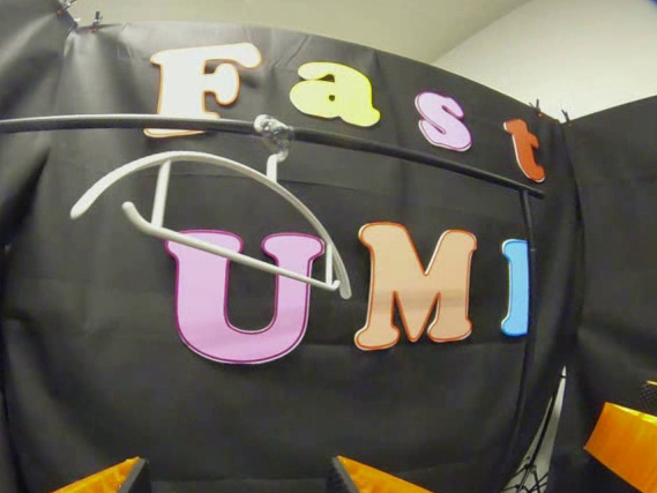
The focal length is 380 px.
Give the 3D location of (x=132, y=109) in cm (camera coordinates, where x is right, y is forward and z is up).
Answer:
(-40.5, 68.3, 36.3)

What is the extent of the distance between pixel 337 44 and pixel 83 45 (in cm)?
68.9

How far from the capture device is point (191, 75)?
2.384 feet

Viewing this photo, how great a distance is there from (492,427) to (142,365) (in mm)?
883

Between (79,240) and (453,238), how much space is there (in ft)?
2.62

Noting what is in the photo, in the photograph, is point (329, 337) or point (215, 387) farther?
point (329, 337)

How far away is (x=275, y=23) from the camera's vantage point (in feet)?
5.62

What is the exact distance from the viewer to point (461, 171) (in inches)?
19.18

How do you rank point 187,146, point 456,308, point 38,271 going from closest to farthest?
1. point 38,271
2. point 187,146
3. point 456,308

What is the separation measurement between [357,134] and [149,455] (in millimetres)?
897

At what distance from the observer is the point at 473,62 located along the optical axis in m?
1.79

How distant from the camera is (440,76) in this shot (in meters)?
1.01

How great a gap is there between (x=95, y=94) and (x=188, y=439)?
2.893 ft

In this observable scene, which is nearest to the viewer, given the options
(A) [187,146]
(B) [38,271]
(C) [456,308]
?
(B) [38,271]

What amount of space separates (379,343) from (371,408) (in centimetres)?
16.2

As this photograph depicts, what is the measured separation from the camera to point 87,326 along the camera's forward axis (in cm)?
54.9

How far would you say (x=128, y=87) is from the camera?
69.4 cm

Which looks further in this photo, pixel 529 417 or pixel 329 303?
pixel 529 417

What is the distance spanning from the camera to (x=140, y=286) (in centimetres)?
60.8

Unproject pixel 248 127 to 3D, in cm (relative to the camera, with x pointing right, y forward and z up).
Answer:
(-7.4, 35.4, 13.9)

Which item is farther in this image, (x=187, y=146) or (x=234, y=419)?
(x=187, y=146)

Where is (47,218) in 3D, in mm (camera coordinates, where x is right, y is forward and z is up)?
(-521, 553, 80)

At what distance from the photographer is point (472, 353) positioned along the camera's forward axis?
82.5 cm
